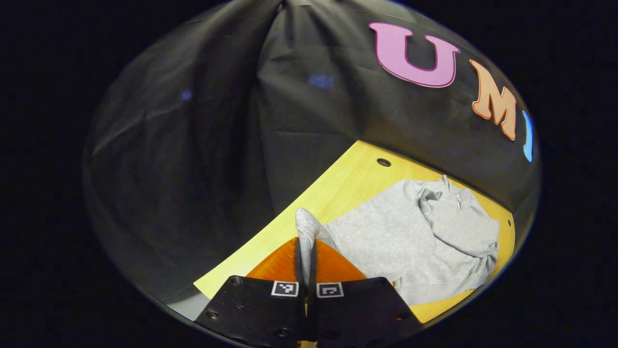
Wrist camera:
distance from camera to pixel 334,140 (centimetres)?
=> 60.6
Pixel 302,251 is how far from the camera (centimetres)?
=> 11.4
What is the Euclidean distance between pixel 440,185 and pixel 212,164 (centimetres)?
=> 71.3
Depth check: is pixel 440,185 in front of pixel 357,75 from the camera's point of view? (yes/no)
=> yes
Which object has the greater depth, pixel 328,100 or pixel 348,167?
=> pixel 328,100
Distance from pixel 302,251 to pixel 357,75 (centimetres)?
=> 57.1
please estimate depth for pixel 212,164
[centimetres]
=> 42.1
